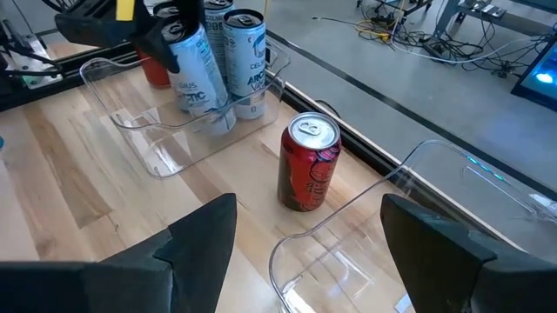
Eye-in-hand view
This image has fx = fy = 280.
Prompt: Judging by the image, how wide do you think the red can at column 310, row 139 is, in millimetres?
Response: 62

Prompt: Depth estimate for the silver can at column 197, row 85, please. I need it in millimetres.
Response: 345

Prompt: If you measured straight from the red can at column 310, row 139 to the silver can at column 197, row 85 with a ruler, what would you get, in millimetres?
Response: 159

